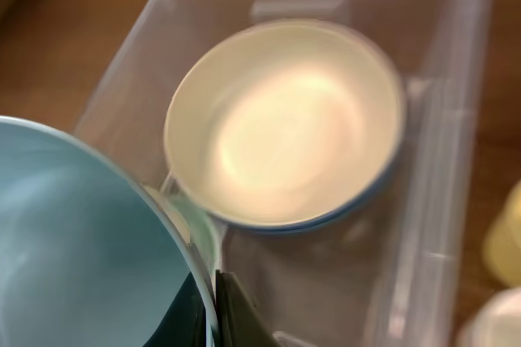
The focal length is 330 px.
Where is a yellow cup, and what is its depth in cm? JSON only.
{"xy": [517, 232], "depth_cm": 18.5}
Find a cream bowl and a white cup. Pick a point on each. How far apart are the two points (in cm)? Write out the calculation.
Cream bowl: at (287, 127), depth ~ 31.8 cm
White cup: at (512, 322), depth ~ 17.9 cm
Gap across the image ~ 15.7 cm
Depth gap = 31.8 - 17.9 = 13.9 cm
Total distance = sqrt(gap across the image**2 + depth gap**2) = sqrt(15.7**2 + 13.9**2) = 21.0 cm
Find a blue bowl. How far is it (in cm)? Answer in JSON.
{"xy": [21, 236], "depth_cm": 14.2}
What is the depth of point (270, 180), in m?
0.303
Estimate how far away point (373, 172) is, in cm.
23.8
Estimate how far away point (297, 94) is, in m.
0.321
